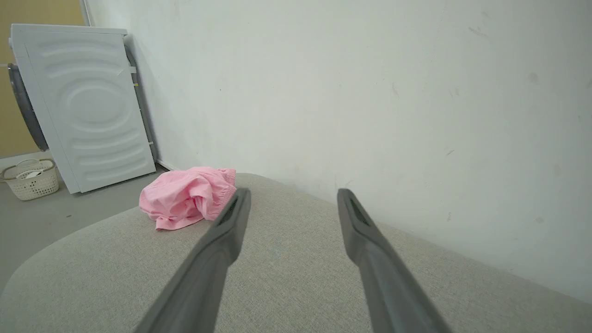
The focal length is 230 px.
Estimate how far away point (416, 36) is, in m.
0.395
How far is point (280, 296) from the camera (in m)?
0.259
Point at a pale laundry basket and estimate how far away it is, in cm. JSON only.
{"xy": [40, 185], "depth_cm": 134.5}
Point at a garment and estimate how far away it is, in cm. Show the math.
Pixel: (186, 198)
Endpoints: (184, 170), (193, 223)
Span in the image = sqrt((193 - 184)^2 + (223 - 170)^2) = 54 px
Real span ≈ 10.0 cm
Depth = focal length * real span / span in the image = 230 * 10.0 / 54 = 42.6 cm
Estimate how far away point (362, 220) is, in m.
0.088
